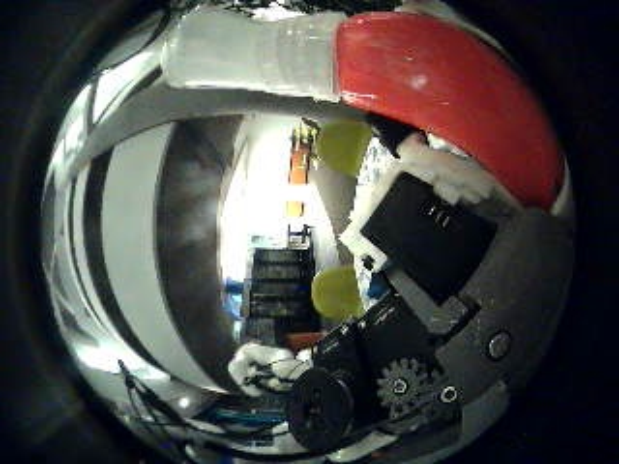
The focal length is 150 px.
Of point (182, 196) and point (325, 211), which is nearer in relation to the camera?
point (182, 196)

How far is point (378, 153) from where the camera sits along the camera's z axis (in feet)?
1.63

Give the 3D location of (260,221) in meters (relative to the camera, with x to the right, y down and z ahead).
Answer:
(-1.667, -0.247, 4.957)

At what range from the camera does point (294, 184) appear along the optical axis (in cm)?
507.5

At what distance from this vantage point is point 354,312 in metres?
1.08

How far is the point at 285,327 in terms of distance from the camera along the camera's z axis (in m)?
3.34

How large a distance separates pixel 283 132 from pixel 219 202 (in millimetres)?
3526

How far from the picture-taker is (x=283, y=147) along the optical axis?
4688 millimetres

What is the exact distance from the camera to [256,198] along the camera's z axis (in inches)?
194.19

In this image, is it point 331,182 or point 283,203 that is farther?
point 283,203

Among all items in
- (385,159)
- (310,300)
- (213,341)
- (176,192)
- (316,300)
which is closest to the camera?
(385,159)

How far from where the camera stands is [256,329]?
10.616 ft

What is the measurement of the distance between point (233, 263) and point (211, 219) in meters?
2.03

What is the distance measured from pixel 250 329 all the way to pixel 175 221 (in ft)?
10.76

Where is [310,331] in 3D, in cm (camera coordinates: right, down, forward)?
(6.1, 271.7, 336.1)

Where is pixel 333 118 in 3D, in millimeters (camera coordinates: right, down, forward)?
(261, -1123, 1267)

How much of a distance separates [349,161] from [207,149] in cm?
212.7

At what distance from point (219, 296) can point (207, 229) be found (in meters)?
1.48

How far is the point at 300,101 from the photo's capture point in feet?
3.64

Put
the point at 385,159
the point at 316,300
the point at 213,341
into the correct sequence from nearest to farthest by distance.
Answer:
the point at 385,159, the point at 316,300, the point at 213,341

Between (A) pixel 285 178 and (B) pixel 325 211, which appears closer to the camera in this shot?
(B) pixel 325 211

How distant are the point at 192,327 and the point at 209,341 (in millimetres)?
720

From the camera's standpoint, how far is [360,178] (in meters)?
0.63
